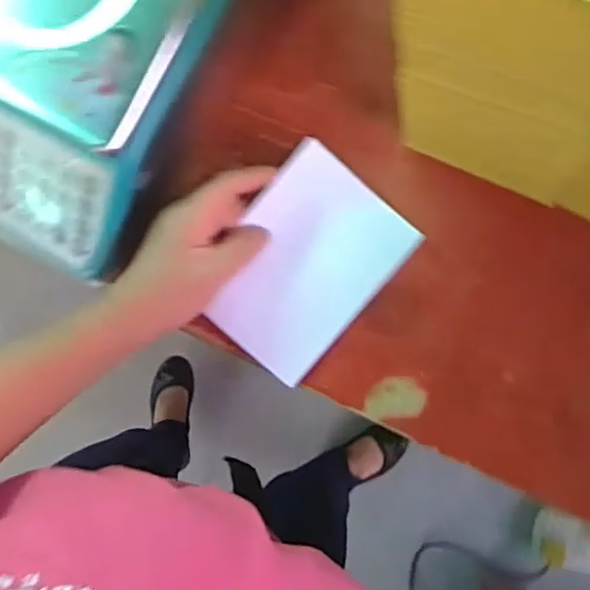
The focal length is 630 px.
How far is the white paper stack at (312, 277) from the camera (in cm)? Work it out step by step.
Opposite edges: (367, 186), (232, 341)
True size ~ 15.1 cm
Apparent size = sqrt((367 - 232)**2 + (341 - 186)**2) = 206 px
Depth = focal length * true size / apparent size = 630 * 15.1 / 206 = 46.2 cm
